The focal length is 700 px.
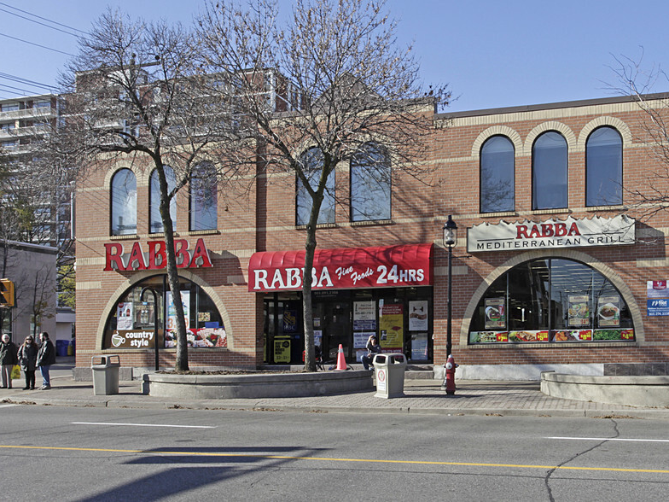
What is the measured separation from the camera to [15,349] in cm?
2190

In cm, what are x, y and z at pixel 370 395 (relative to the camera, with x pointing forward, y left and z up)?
(1727, -90, -358)

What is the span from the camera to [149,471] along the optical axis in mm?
8202

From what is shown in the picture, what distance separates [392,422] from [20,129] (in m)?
56.8

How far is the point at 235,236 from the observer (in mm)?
23578

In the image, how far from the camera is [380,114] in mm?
18673

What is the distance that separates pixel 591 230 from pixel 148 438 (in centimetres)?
1390

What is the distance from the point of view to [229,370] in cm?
2017

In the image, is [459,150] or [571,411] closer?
[571,411]

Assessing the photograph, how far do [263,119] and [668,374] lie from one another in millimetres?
13005

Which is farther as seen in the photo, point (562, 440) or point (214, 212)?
point (214, 212)

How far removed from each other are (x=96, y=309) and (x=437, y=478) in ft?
65.8

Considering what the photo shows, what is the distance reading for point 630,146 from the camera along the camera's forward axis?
19918 millimetres

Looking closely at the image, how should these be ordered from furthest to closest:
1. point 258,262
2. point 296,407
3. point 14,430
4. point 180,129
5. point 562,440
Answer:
point 258,262, point 180,129, point 296,407, point 14,430, point 562,440

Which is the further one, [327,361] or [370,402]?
[327,361]

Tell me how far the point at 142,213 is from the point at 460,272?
11478 millimetres

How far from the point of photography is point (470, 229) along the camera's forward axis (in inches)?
827

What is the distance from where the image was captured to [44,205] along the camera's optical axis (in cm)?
3702

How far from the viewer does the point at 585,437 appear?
34.9ft

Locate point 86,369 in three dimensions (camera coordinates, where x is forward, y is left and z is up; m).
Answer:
(23.54, 8.32, -3.97)

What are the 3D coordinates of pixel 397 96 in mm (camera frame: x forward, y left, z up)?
(17652, -1591, 3903)

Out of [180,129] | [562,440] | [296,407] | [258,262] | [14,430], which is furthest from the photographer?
[258,262]

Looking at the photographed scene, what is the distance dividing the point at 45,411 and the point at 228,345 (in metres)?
8.14
